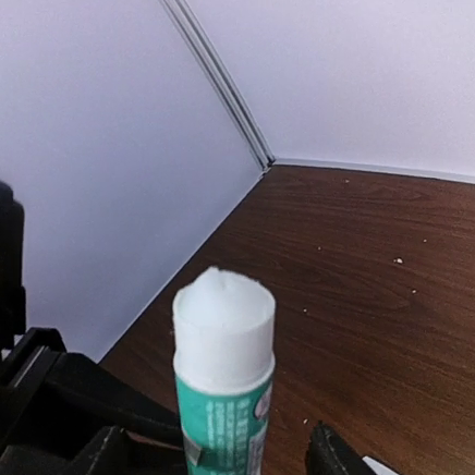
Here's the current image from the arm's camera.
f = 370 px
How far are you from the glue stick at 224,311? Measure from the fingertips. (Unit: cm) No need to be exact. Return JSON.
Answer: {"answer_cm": 5}
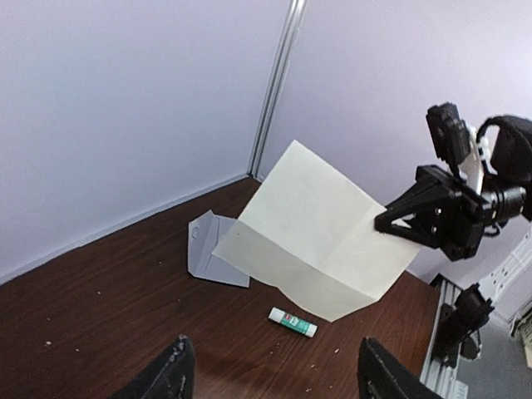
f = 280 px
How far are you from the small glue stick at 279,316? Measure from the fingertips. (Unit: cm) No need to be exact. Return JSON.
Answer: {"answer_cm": 41}
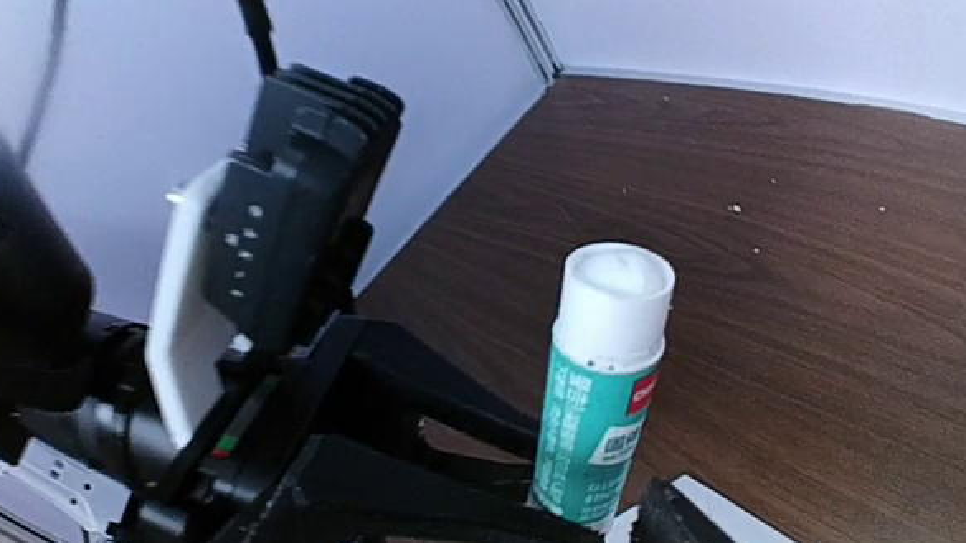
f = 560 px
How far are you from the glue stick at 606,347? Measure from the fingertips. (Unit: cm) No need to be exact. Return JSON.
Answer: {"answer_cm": 4}
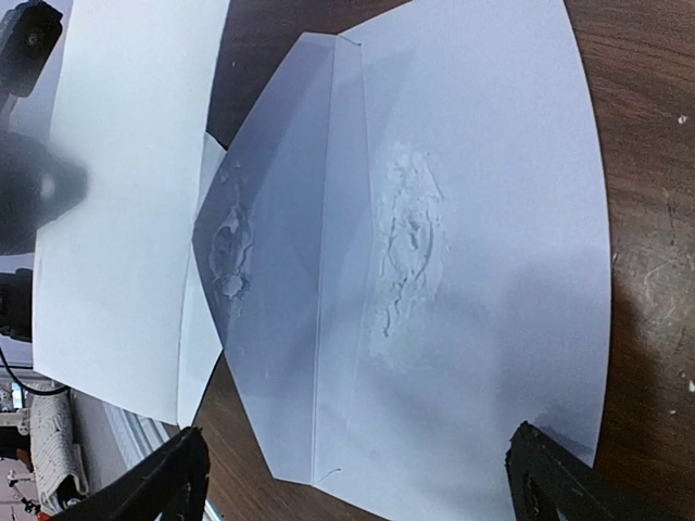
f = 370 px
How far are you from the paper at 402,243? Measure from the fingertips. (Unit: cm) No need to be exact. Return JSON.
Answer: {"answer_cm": 7}
